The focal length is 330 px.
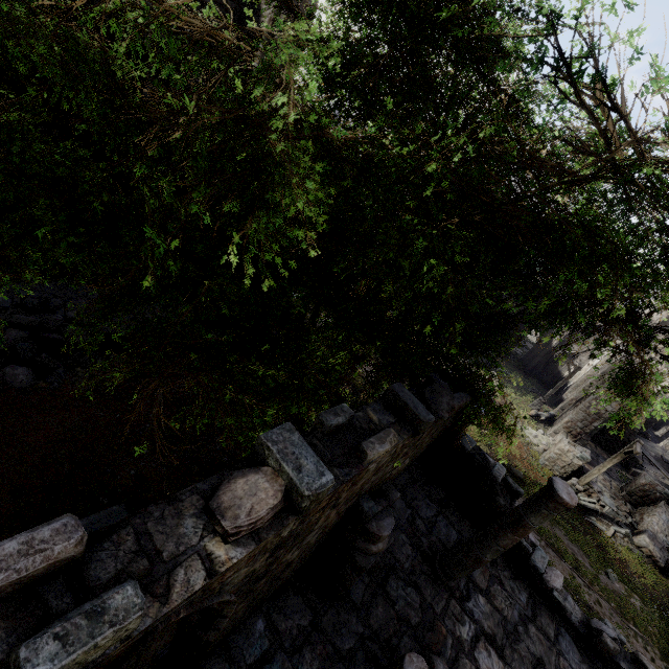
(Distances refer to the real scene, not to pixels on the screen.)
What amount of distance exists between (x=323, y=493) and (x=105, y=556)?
1763 millimetres

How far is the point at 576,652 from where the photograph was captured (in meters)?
8.64

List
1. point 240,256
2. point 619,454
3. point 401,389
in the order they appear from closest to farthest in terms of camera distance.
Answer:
point 401,389 < point 240,256 < point 619,454

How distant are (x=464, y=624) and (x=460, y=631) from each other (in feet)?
0.80

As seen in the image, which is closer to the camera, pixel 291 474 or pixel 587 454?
pixel 291 474

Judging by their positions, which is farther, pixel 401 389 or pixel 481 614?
pixel 481 614

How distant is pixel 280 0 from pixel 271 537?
27.9 ft

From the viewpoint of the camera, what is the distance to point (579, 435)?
2195 centimetres

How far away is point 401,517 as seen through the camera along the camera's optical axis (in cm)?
935

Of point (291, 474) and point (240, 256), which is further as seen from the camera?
point (240, 256)

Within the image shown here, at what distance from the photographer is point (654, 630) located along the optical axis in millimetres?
13117

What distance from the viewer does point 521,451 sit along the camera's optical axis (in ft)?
64.3

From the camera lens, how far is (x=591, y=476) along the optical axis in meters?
16.7

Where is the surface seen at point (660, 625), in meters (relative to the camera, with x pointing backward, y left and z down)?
(-13.41, -13.05, 11.67)

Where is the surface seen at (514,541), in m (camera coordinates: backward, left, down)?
(-7.34, -3.96, 4.56)

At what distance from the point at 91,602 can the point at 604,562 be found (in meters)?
20.4

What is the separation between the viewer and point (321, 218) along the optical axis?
284 cm

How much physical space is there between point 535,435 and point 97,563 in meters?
24.7

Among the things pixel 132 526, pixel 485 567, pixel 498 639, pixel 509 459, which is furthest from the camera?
pixel 509 459

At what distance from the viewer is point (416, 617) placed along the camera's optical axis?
7492mm

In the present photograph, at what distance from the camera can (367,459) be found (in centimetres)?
397

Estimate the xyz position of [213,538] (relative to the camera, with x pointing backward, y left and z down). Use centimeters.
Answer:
(-263, 95, 160)

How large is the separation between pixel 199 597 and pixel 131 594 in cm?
88
